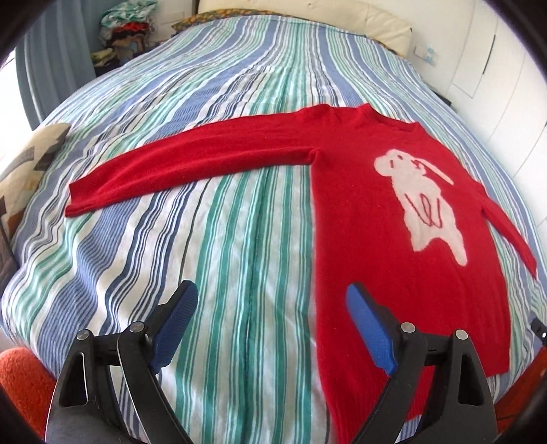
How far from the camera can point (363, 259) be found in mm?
180

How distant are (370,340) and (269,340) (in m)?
0.082

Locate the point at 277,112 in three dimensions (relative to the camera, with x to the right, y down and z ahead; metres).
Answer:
(0.012, -0.191, 0.313)

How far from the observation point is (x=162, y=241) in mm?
173

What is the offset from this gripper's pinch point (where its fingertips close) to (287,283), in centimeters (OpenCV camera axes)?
(1.4, 1.1, 3.4)

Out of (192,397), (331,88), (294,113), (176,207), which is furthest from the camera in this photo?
(331,88)

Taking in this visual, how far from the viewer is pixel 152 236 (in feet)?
0.571

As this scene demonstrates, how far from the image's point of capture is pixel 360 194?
0.727 feet

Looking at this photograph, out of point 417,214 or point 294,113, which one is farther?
point 294,113

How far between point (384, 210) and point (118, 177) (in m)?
0.320

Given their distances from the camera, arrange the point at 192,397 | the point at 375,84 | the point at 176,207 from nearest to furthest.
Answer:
the point at 192,397, the point at 176,207, the point at 375,84

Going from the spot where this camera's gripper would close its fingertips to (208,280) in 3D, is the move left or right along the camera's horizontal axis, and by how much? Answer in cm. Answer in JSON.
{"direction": "left", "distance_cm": 4.9}

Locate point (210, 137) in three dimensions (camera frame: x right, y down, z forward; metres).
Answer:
(-0.079, -0.118, 0.249)

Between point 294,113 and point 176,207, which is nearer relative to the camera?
point 176,207

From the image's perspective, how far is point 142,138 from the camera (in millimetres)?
255

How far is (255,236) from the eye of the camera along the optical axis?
0.187m

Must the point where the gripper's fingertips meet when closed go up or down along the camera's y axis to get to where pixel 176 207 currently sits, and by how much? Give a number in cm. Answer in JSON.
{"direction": "up", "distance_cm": 5.5}

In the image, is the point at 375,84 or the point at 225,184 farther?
the point at 375,84

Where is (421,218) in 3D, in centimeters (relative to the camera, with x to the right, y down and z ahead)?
(18.9, -1.1, 21.3)

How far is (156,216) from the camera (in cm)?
18.7

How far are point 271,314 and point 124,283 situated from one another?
129 millimetres

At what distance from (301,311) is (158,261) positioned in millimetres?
126

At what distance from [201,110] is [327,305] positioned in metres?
0.340

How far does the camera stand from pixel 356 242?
19.0 centimetres

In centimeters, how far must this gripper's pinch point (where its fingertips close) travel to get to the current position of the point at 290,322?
4.4

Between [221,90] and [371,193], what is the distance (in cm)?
34.7

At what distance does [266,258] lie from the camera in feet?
0.578
